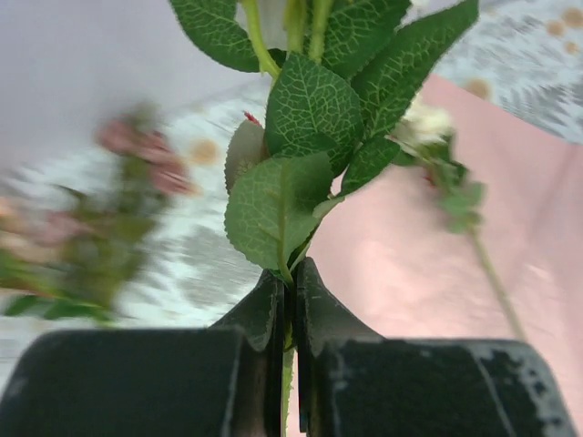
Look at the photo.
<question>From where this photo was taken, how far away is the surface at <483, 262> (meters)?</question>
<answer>0.472 m</answer>
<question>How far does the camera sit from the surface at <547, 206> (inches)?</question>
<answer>19.5 in</answer>
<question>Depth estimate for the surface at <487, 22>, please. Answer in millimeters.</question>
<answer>549 mm</answer>
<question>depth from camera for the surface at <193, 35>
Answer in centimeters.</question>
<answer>12.8 cm</answer>
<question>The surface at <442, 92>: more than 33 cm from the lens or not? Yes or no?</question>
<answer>yes</answer>
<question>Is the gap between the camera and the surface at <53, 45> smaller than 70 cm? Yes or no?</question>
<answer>yes</answer>
